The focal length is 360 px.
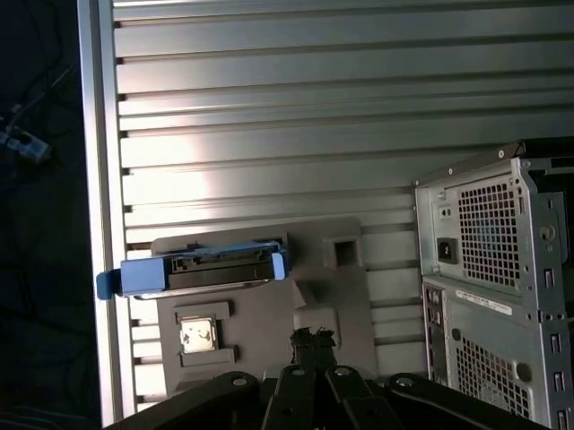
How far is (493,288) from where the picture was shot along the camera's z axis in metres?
0.269

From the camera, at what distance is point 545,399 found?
0.204 metres

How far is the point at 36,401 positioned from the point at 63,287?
1.269 feet

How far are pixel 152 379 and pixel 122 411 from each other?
0.154 ft

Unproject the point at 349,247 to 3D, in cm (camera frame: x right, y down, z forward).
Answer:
(6.2, 2.8, 35.2)

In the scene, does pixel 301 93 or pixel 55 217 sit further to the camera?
pixel 55 217

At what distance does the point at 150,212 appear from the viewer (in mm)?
373

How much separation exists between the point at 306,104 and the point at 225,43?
0.359 ft

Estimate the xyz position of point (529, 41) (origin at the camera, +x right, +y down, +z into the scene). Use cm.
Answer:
(26.9, -19.7, 38.9)

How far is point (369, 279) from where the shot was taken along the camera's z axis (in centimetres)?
37.6

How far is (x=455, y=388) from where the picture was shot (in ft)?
1.020

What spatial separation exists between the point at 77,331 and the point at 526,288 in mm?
1310

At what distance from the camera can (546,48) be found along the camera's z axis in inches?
15.32

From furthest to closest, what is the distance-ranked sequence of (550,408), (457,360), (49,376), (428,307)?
(49,376) → (428,307) → (457,360) → (550,408)

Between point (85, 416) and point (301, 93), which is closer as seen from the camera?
point (301, 93)

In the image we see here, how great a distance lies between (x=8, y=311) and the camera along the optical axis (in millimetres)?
1152

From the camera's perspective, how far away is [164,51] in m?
0.378
